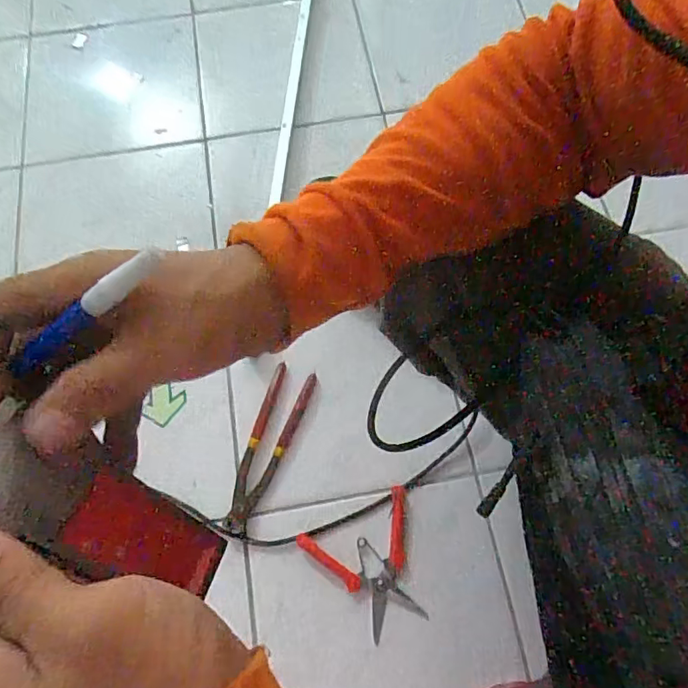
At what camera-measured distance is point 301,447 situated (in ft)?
2.182

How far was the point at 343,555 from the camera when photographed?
0.612 m

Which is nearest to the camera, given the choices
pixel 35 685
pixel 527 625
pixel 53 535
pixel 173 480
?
pixel 35 685

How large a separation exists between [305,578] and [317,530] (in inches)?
2.67

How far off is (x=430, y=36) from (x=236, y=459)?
2.272ft

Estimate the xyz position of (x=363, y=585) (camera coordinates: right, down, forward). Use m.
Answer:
(0.022, 0.284, 0.598)

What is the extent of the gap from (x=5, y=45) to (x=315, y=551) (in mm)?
1012

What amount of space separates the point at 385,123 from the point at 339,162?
0.120m

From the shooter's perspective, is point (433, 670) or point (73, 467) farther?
point (433, 670)

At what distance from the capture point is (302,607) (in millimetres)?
623

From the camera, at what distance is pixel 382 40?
75.9cm

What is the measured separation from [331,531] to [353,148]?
661mm

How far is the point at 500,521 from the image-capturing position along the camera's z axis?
62.6cm

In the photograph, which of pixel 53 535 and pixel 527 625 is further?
pixel 527 625

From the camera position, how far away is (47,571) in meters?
0.175

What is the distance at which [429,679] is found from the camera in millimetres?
590

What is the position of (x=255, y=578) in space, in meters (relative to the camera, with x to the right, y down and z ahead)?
(-0.109, 0.288, 0.626)

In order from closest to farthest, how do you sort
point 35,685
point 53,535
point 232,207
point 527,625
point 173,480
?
point 35,685, point 53,535, point 527,625, point 173,480, point 232,207

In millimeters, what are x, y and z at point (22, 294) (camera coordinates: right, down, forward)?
(-130, -20, 206)

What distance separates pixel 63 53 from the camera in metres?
0.904

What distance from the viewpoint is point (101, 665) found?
160 mm

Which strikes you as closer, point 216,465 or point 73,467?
point 73,467

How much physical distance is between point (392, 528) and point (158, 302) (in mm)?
497
